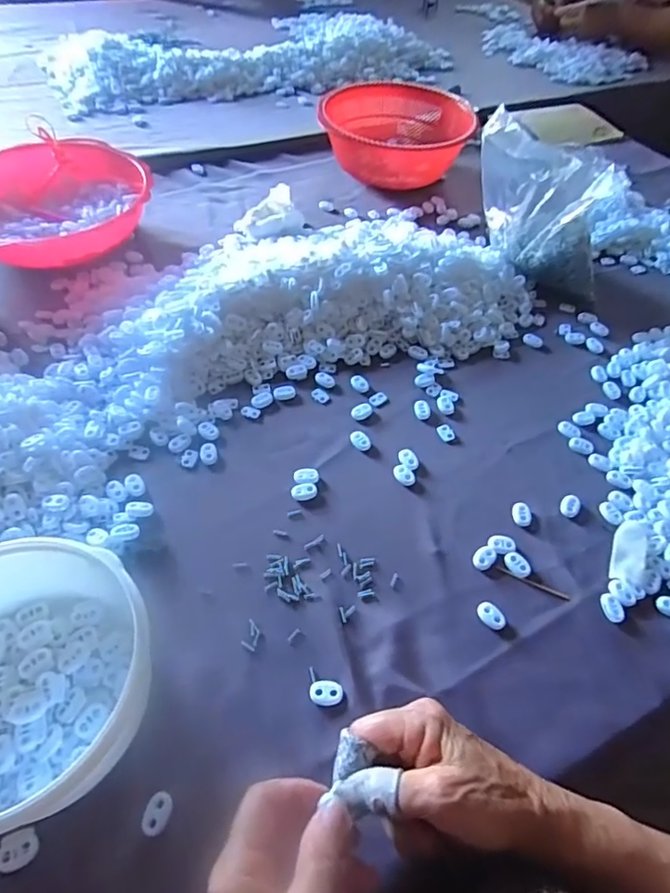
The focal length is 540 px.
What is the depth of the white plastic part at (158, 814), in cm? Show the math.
Edge pixels: (166, 792), (148, 837)
Physical size ≈ 3.0 cm
Size in the image = √((166 − 148)² + (837 − 792)²) = 48 px
Depth = focal length × physical size ÷ size in the image = 540 × 3.0 ÷ 48 = 33.8 cm
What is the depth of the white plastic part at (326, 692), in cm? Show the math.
Edge pixels: (309, 693), (344, 693)
Physical size ≈ 2.5 cm
Size in the image = 344 − 309 = 35 px
Depth = focal length × physical size ÷ size in the image = 540 × 2.5 ÷ 35 = 38.6 cm
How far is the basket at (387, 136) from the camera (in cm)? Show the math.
Edge pixels: (319, 122), (477, 122)
Physical size ≈ 25.2 cm
Size in the image = 477 − 319 = 158 px
Depth = focal length × physical size ÷ size in the image = 540 × 25.2 ÷ 158 = 86.1 cm
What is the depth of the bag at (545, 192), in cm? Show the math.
Edge pixels: (501, 106), (590, 302)
Physical size ≈ 25.6 cm
Size in the image = √((590 − 501)² + (302 − 106)²) = 215 px
Depth = focal length × physical size ÷ size in the image = 540 × 25.6 ÷ 215 = 64.3 cm
